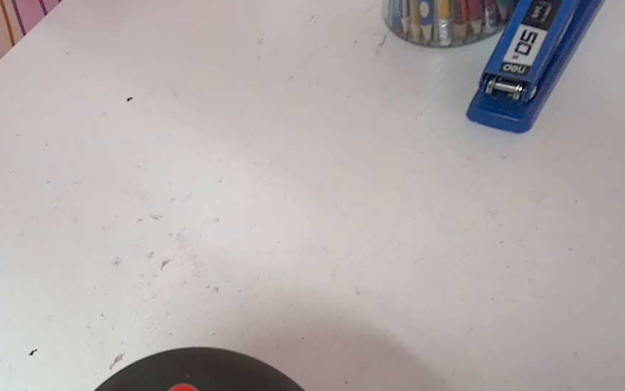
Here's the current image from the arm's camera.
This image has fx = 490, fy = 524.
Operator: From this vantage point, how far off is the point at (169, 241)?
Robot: 30.9 centimeters.
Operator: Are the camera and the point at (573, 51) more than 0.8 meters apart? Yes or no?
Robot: No.
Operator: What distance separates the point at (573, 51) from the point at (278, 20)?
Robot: 19.1 centimeters.
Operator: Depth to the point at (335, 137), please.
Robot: 33.7 centimeters.
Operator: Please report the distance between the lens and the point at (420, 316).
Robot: 26.6 centimeters.
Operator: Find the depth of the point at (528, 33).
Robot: 30.4 centimeters.
